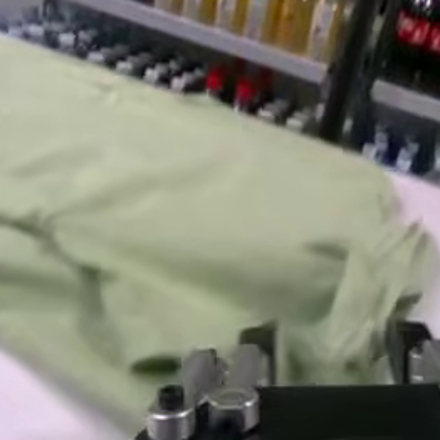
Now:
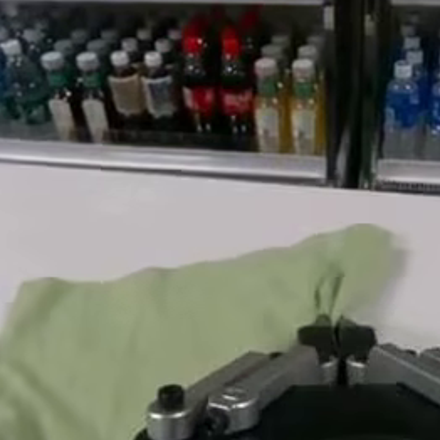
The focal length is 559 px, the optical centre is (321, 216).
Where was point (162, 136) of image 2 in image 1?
hidden
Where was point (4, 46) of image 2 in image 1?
[60, 36]
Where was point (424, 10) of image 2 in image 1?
[396, 114]
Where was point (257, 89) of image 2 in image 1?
hidden
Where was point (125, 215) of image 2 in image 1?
[194, 118]
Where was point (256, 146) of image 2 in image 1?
hidden
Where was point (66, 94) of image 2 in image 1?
hidden
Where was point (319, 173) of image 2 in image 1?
hidden
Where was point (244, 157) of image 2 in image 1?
hidden
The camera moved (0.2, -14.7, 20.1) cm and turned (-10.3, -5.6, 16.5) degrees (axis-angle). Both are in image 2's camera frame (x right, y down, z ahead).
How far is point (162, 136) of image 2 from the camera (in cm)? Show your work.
Same point in image 1: hidden, so can't triangulate
Depth by eye ≈ 112.1 cm
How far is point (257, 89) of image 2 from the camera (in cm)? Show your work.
Same point in image 1: hidden, so can't triangulate
Depth by eye ≈ 104.5 cm
